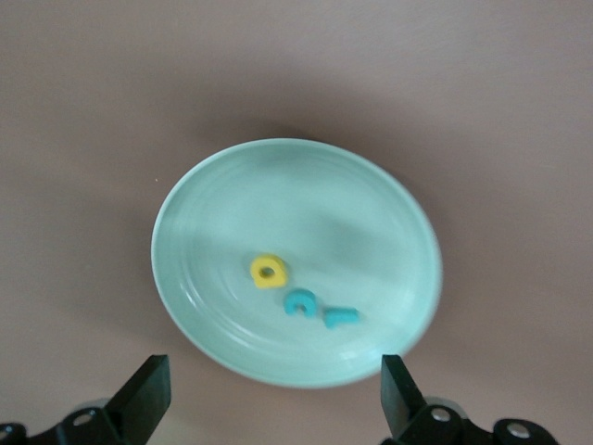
point (163, 34) camera distance = 22cm
more distant: point (529, 123) or point (359, 307) = Point (359, 307)
distance camera to point (182, 253) = 27cm
camera depth of point (3, 137) = 26cm
point (523, 272) camera distance = 25cm
point (18, 102) depth value = 24cm
point-to-point distance point (182, 253)–point (163, 34) = 15cm
